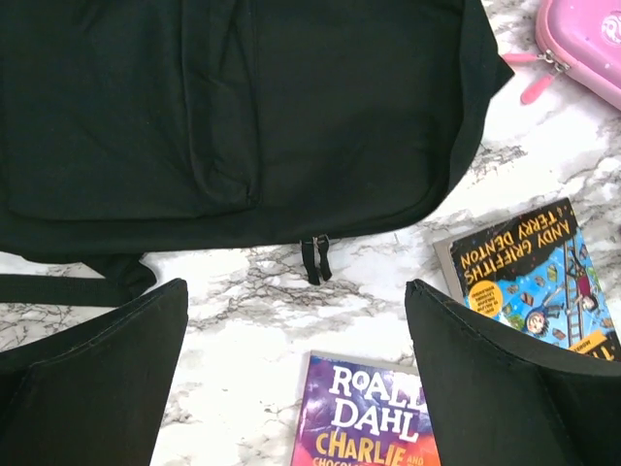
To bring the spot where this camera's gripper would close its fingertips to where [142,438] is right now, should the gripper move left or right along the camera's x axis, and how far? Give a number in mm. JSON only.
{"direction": "left", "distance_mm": 43}

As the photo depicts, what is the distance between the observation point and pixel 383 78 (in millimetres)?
324

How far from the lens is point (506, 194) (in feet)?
1.17

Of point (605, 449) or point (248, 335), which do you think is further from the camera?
point (248, 335)

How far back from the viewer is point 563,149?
1.182 ft

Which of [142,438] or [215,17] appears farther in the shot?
[215,17]

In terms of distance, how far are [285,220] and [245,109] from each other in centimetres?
9.7

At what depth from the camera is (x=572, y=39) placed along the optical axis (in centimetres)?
32.6

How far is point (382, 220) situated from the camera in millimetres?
296

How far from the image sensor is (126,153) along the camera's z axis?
29.3cm

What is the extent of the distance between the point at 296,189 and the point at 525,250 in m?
0.21

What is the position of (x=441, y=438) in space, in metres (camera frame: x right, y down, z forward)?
(0.037, 0.057, 0.108)

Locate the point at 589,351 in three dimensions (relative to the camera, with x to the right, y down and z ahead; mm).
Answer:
(248, 103, 338)

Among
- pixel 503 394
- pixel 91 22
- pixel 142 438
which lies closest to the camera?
pixel 503 394

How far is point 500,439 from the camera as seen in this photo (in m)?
0.07

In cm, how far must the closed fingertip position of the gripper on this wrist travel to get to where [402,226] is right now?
17.2

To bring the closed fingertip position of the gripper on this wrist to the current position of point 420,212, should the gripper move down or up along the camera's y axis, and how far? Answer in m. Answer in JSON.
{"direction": "up", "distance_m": 0.039}

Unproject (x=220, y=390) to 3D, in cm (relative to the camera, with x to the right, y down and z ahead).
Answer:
(-8.3, 13.7, 33.8)

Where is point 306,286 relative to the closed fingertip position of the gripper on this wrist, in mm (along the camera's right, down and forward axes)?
(0, 26, 196)

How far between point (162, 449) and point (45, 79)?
0.32 metres

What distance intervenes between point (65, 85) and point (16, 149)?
0.06 m

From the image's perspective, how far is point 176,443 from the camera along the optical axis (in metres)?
0.34

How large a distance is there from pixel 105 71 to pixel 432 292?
303 mm

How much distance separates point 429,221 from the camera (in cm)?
35.2

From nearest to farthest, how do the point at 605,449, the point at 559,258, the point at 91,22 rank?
the point at 605,449
the point at 91,22
the point at 559,258

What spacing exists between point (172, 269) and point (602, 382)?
13.14 inches
